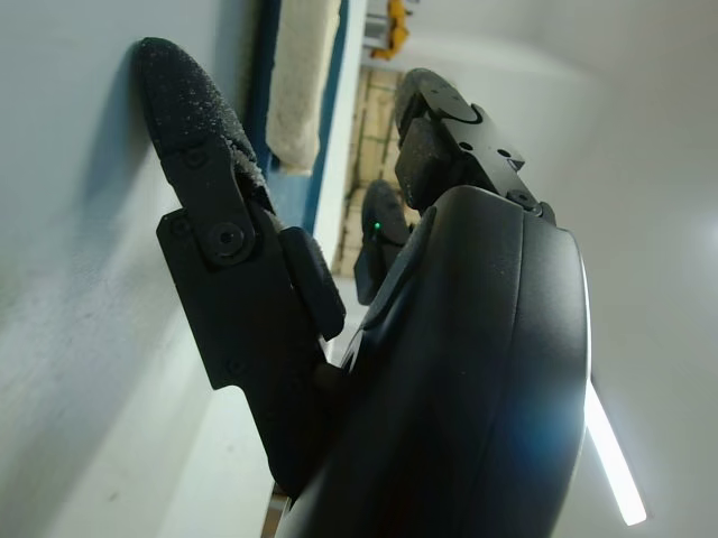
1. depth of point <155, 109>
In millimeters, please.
About 75 millimeters.
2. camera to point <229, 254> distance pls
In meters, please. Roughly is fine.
About 0.07 meters.
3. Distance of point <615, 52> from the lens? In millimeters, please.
About 2672 millimeters.
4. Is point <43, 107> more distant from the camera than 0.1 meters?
Nope.
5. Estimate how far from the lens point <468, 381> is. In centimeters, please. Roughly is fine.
About 5 centimeters.
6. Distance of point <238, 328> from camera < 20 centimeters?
Yep.
